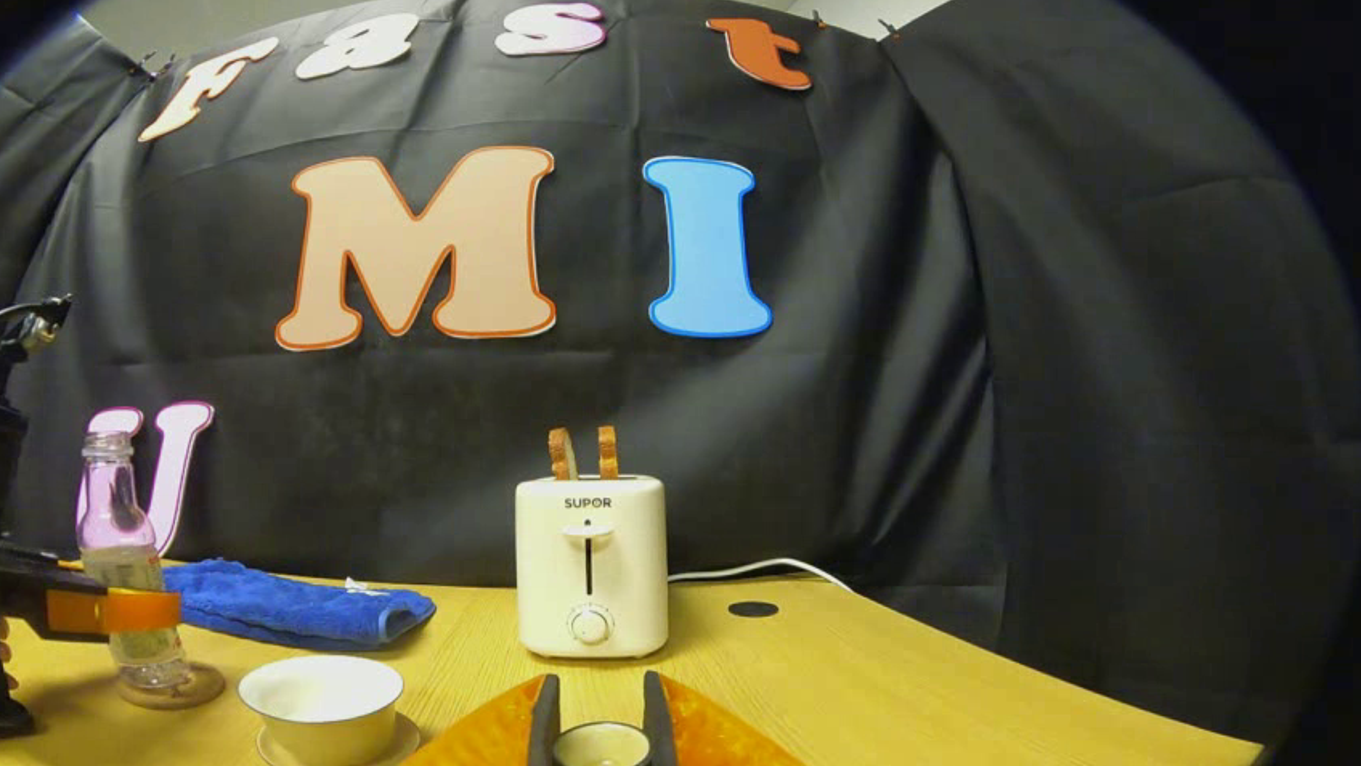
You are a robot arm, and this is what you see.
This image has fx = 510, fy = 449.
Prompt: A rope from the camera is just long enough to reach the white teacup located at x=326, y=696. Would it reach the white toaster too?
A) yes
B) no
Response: B

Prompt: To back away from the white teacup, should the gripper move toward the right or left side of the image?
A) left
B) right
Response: B

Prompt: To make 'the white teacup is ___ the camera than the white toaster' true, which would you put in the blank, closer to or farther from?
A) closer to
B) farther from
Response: A

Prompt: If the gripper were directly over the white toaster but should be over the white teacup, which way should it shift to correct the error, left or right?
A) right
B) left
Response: B

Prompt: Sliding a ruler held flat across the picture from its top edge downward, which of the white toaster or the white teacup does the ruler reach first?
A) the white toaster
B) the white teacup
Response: A

